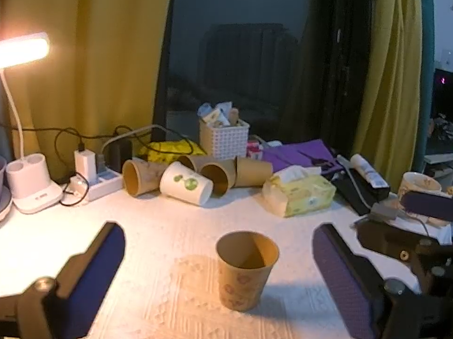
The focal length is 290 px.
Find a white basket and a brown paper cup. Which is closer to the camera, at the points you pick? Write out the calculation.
White basket: pixel (222, 143), depth: about 66.1 cm
Brown paper cup: pixel (248, 256), depth: about 34.0 cm
Depths: 34.0 < 66.1
Closer: brown paper cup
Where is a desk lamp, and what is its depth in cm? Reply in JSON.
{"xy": [32, 189], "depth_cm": 46.8}
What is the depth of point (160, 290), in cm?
33.1
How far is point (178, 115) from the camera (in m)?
0.771
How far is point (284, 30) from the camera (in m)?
1.009
